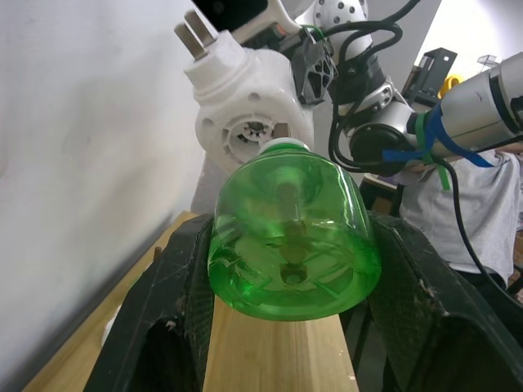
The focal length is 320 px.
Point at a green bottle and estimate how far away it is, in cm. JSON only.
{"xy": [292, 252], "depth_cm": 7.4}
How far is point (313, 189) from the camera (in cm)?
8.1
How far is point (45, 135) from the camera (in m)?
0.222
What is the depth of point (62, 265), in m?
0.283
